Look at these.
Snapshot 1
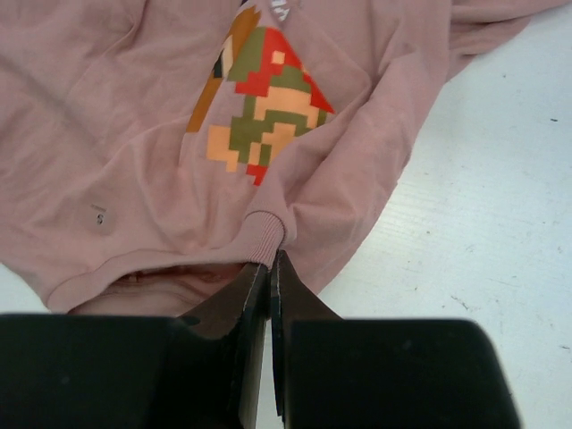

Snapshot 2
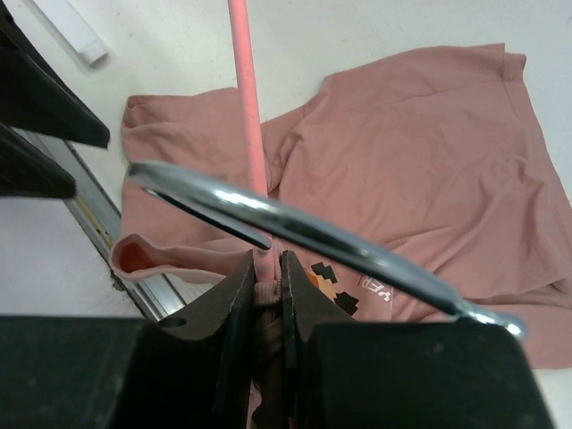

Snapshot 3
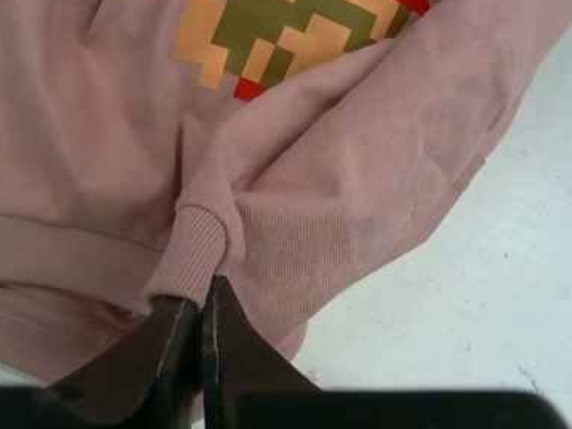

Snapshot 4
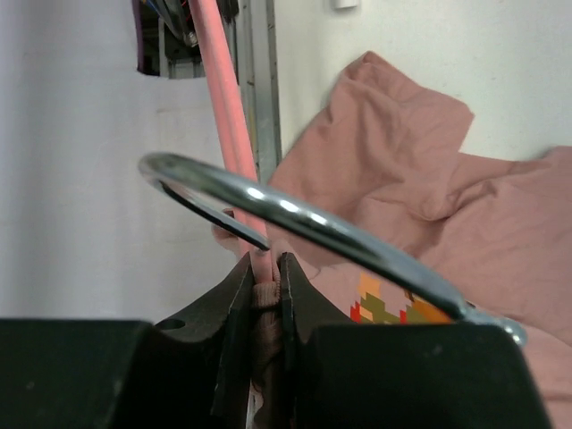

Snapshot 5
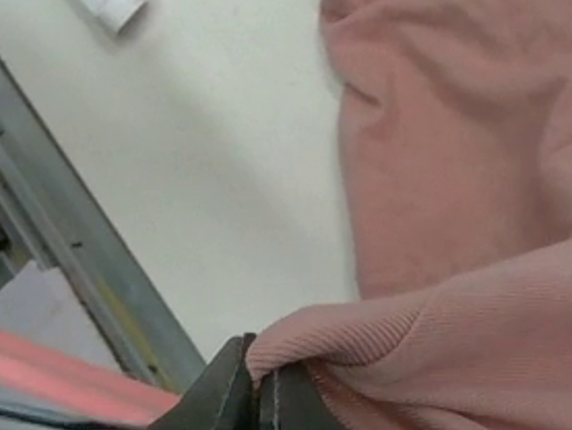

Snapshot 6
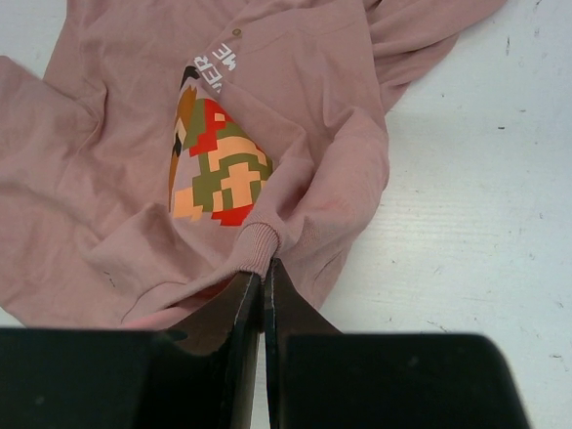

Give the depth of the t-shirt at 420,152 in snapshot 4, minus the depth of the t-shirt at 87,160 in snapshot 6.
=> 6.1 centimeters
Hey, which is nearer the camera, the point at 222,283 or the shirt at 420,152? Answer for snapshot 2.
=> The point at 222,283
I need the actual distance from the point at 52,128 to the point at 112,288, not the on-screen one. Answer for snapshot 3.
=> 6.4 centimeters
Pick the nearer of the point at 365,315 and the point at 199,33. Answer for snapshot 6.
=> The point at 365,315
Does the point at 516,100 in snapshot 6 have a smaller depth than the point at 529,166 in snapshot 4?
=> Yes
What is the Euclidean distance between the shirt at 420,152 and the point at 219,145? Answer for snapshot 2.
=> 24.4 centimeters
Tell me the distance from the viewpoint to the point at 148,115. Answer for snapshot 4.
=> 41.0 centimeters
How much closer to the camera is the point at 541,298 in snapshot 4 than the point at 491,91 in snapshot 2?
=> 8.4 centimeters
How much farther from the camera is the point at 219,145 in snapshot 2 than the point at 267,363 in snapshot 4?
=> 31.4 centimeters
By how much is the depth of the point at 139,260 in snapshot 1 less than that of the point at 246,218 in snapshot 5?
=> 21.2 centimeters
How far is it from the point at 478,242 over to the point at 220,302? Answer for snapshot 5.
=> 14.1 centimeters
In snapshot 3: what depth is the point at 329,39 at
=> 22.0 centimeters
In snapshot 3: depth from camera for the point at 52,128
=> 20.8 centimeters
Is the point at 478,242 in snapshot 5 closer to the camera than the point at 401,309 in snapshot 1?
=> No
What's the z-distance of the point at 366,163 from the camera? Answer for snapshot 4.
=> 39.0 centimeters
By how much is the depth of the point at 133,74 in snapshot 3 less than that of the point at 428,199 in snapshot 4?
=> 16.2 centimeters
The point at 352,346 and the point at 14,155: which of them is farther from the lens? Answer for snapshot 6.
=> The point at 14,155
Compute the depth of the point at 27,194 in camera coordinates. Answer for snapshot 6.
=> 33.2 centimeters
